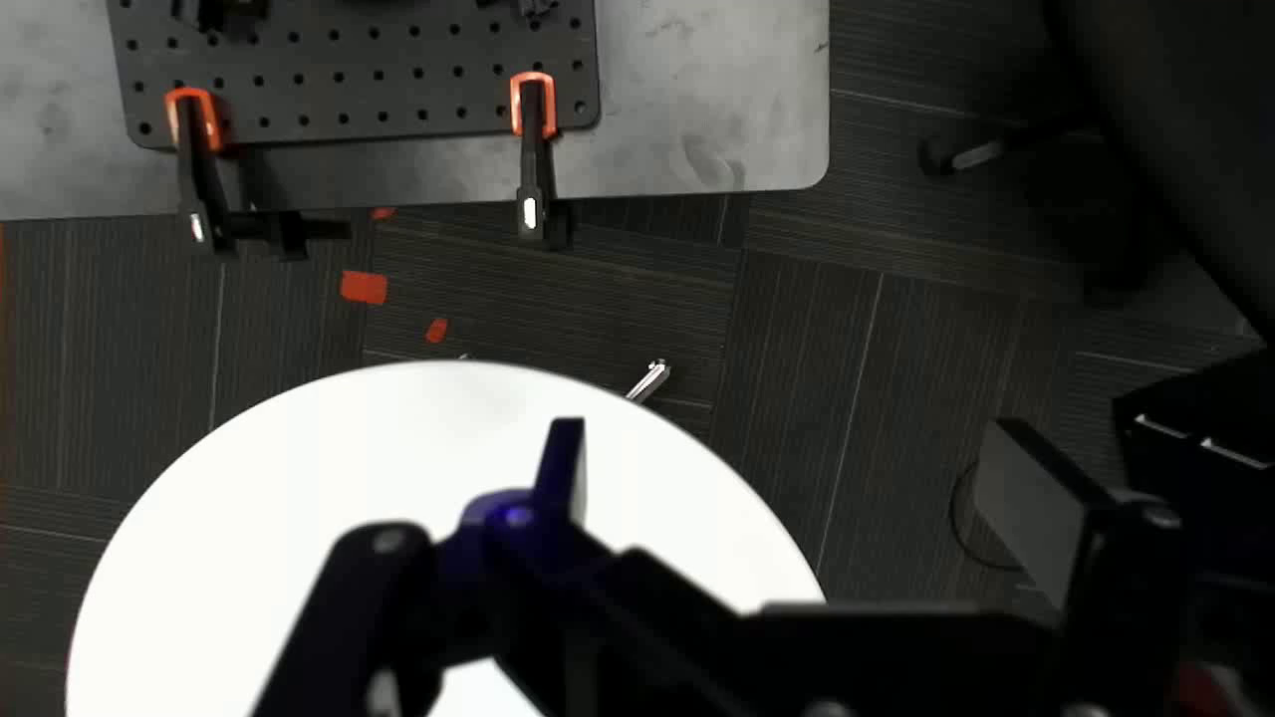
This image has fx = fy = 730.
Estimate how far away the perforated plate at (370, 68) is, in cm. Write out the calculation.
True size ≈ 31.7 cm
Edge pixels: (120, 74), (597, 74)
Size in pixels = 597 − 120 = 477 px
Distance = focal length × true size ÷ size in pixels = 730 × 31.7 ÷ 477 = 48.5 cm
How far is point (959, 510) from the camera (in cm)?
145.6
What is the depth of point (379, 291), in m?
1.342
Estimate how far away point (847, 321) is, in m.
1.388
